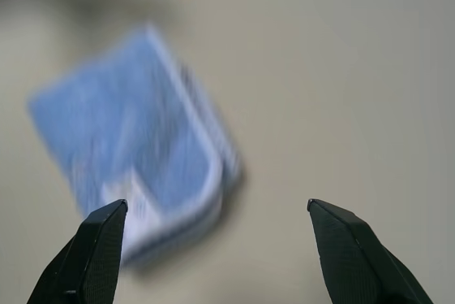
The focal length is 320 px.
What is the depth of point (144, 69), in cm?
28.7
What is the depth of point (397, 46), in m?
0.271
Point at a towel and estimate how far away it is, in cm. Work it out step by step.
Location: (134, 171)
Edge pixels: (74, 193), (213, 106)
Span in the image = √((213 - 74)² + (193 - 106)²) = 164 px
Actual span ≈ 13.8 cm
Distance = focal length · actual span / span in the image = 320 · 13.8 / 164 = 26.9 cm
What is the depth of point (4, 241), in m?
0.261
